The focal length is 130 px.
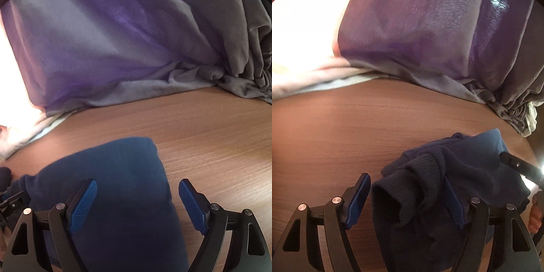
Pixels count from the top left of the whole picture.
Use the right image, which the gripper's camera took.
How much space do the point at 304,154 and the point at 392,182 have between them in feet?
0.39

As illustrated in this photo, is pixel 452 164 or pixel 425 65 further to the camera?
pixel 425 65

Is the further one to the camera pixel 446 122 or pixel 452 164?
pixel 446 122

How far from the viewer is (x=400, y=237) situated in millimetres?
91

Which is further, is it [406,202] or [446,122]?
[446,122]

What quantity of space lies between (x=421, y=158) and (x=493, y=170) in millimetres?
129

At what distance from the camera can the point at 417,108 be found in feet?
0.80

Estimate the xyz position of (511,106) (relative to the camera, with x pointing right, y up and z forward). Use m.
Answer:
(0.414, 0.123, 0.379)

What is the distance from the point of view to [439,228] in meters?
0.10

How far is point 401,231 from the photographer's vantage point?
0.10 meters

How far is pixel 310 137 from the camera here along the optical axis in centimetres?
13.4

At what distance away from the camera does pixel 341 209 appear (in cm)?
6.3

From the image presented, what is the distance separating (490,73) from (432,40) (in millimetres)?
250

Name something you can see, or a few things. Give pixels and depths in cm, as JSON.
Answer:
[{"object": "wooden table", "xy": [343, 141], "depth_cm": 15.0}]

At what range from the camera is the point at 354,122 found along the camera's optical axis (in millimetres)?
175

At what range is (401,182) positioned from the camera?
0.10 metres

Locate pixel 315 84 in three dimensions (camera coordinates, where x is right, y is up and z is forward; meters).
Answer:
(-0.175, 0.100, 0.184)

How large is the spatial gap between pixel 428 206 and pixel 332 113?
0.18m
